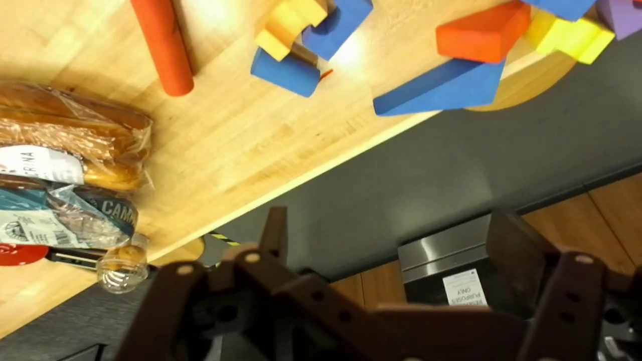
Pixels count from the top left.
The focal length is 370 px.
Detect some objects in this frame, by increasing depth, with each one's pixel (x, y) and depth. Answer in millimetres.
orange cylinder: [157, 19], 377 mm
yellow wooden block: [276, 33], 390 mm
red wooden block: [485, 36], 393 mm
blue wooden block: [325, 40], 393 mm
yellow wooden block: [583, 39], 413 mm
packaged bread: [47, 133], 425 mm
blue wooden block: [291, 73], 426 mm
blue wooden block: [457, 83], 444 mm
packaged bread: [32, 211], 484 mm

